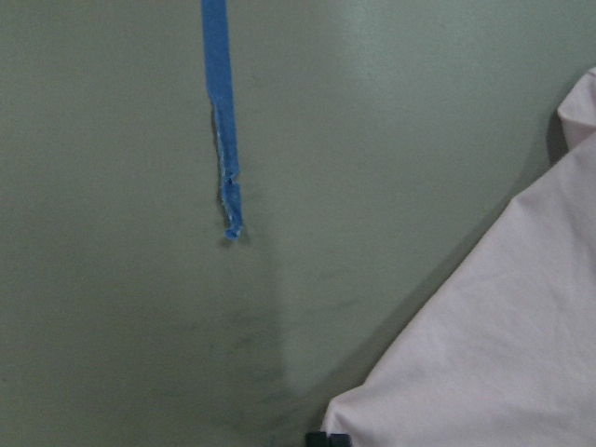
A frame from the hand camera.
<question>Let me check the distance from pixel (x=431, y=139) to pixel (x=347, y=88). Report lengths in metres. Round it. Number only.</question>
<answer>0.04</answer>
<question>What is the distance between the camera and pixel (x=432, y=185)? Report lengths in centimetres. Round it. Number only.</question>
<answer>18</answer>
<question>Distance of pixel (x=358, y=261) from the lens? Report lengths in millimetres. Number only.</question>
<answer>172</answer>
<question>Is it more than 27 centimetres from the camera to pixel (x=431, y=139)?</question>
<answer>No</answer>
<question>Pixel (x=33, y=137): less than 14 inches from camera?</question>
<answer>Yes</answer>
